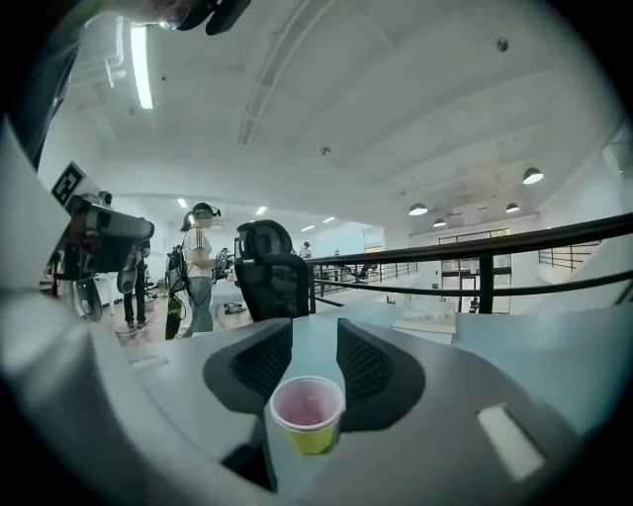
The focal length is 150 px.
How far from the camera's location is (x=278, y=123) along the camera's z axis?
2416 mm

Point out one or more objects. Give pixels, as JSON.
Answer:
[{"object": "cup", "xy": [307, 412]}]

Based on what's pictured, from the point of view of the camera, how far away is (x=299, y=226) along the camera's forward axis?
5846 millimetres

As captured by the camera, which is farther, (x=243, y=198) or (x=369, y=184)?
(x=369, y=184)

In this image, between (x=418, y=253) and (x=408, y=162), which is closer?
(x=418, y=253)

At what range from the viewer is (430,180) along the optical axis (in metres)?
4.120

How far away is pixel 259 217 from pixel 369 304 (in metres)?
5.696

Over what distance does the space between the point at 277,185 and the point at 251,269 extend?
9.854ft

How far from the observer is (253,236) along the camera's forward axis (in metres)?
0.622

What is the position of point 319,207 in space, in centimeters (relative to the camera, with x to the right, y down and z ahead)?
(8.4, -110.1, 389.5)

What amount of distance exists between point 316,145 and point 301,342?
382.6 cm

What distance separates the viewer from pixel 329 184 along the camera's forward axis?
3.935m

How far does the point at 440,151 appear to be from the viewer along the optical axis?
9.550 feet

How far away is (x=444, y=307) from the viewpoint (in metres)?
0.398

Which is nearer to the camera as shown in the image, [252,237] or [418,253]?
[252,237]

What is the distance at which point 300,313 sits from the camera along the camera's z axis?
595 millimetres

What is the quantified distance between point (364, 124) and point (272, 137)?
197.1cm

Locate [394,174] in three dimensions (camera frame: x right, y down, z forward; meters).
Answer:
(2.445, -2.344, 4.156)
